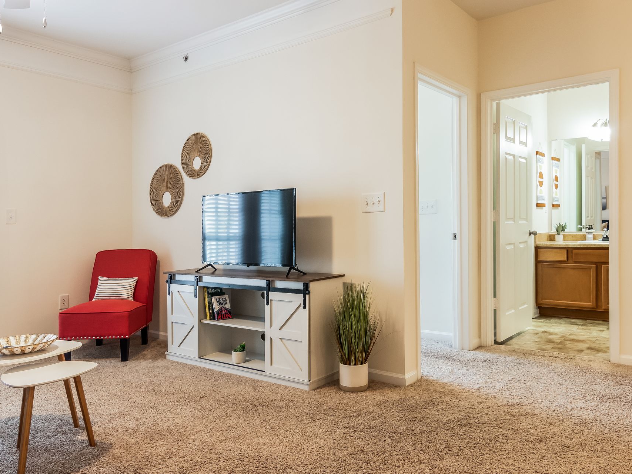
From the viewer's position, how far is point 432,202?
4.31 m

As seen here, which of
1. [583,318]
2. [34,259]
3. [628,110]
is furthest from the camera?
[583,318]

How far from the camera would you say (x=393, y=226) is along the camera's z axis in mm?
3082

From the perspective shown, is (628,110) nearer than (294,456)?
No

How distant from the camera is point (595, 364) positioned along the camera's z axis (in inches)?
136

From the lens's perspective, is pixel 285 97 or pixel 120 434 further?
pixel 285 97

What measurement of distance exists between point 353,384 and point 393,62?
194 centimetres

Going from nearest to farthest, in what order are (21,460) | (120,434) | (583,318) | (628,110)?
(21,460)
(120,434)
(628,110)
(583,318)

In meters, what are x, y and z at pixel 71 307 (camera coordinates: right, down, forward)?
(-1.92, 0.55, 3.86)

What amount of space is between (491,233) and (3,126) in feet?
12.8

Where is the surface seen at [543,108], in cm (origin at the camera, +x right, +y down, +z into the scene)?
(253, -143, 564)

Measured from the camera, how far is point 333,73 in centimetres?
335

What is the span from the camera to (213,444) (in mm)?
2195

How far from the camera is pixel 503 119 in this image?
4.09 meters

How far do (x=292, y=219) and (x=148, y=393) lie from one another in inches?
53.4

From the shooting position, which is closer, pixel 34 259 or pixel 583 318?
pixel 34 259

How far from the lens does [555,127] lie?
224 inches

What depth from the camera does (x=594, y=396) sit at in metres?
2.82

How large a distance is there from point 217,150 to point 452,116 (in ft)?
6.14

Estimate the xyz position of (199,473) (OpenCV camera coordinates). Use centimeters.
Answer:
(-45, 92, 192)

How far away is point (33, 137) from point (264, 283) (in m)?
2.41

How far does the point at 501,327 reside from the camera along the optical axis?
13.5 feet

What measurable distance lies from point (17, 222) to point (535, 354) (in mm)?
4108
